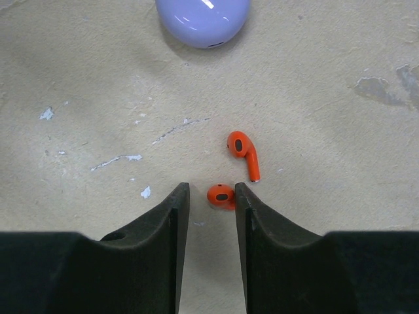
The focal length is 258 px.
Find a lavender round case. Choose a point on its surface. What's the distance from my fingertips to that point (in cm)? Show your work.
Where the fingertips would meet: at (212, 187), depth ≈ 15.0 cm
Lavender round case: at (201, 16), depth ≈ 12.6 cm
Forward = object depth − fingertip depth = 12.6 − 15.0 = -2.4 cm
Right of the fingertips ≈ -0.5 cm
Down from the fingertips ≈ -8.7 cm
Total distance = √(forward² + right² + down²) = √((-2.4)² + (-0.5)² + (-8.7)²) = 9.0 cm
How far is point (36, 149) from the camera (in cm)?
14.6
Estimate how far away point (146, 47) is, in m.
0.14
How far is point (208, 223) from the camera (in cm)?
15.7
